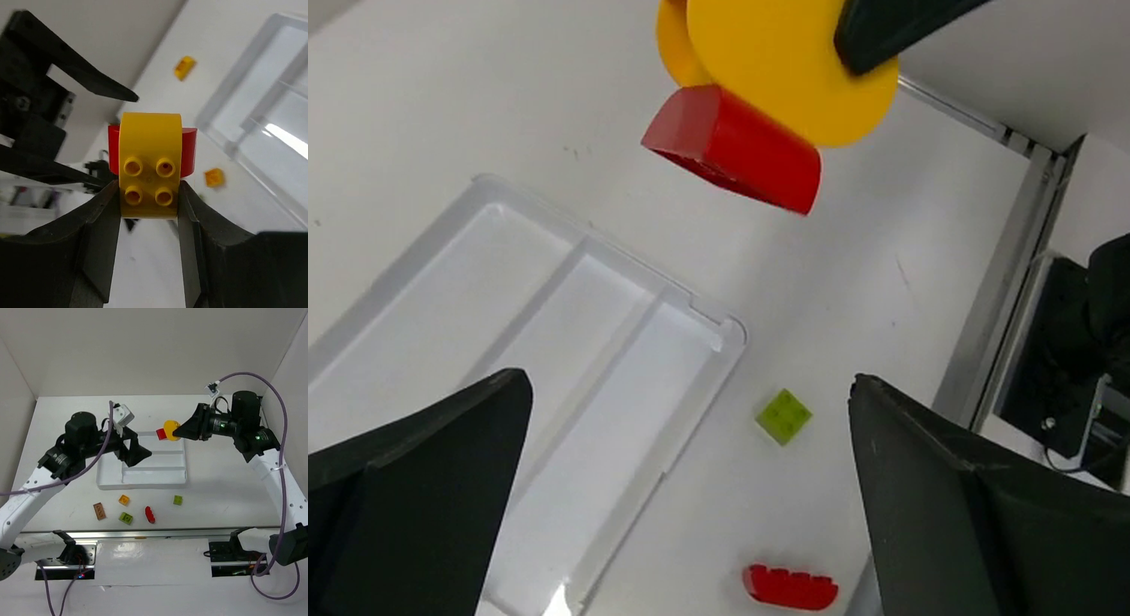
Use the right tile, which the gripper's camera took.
The image puts the lime lego located at <783, 415> at a depth of 18.7 inches.
The distance from the camera to the red lego located at <790, 588> is 15.8 inches.
The estimated depth of the tray located at <528, 331> from the camera is 18.8 inches.
The image puts the spot at <443, 470> at a depth of 4.0 inches.
